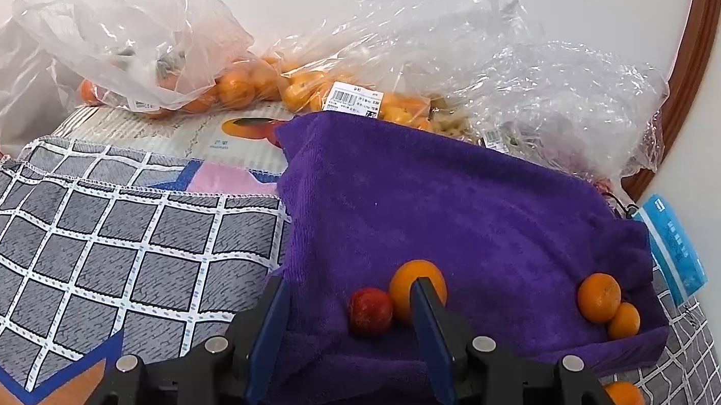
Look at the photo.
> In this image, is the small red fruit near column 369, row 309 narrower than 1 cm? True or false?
False.
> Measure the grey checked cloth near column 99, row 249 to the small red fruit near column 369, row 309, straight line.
Roughly 16.6 cm.
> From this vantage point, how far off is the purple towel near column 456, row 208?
Roughly 25.0 cm.
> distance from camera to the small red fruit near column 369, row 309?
Roughly 14.3 cm.
